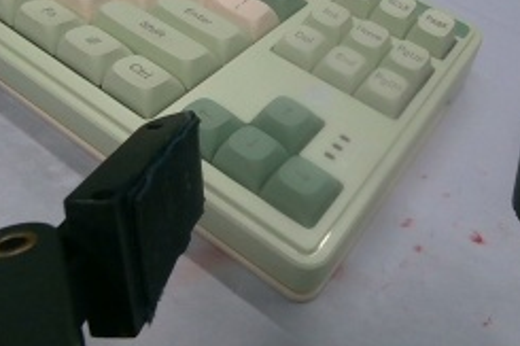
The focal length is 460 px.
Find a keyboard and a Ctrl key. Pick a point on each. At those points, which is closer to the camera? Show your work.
Keyboard: pixel (136, 5), depth ~ 18.5 cm
Ctrl key: pixel (139, 83), depth ~ 15.3 cm
Compare the depths: 15.3 < 18.5
Answer: Ctrl key
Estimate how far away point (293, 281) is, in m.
0.134
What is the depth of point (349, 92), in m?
0.177
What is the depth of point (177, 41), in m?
0.170
